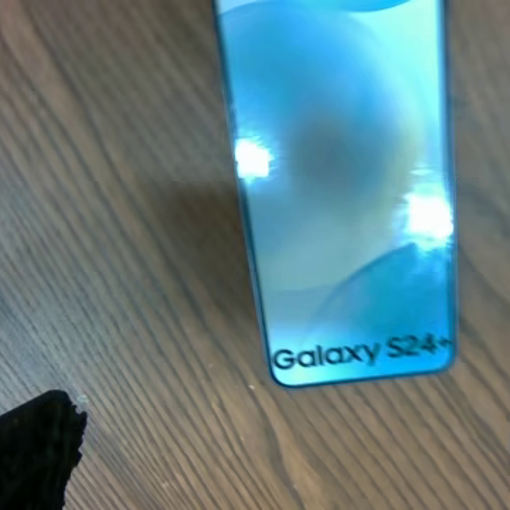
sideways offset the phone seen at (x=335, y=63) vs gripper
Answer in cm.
1.1 right
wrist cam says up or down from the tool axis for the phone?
up
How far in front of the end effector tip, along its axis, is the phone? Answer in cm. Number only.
9.5
